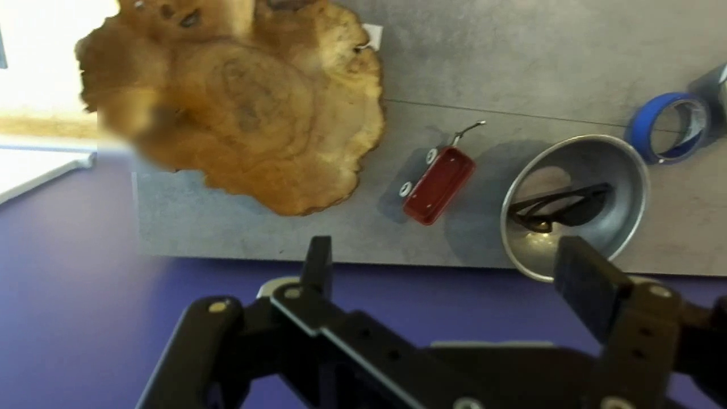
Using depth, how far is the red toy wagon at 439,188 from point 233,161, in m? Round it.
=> Around 0.25m, point to point.
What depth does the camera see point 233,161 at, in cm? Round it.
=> The camera is 49cm from point 233,161.
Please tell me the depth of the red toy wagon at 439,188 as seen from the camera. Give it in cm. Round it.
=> It's about 53cm away.
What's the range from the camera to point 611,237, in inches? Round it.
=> Estimated at 22in.
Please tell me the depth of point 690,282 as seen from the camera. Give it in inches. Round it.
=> Somewhere near 27in.
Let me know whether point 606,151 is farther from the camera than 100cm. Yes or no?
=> no
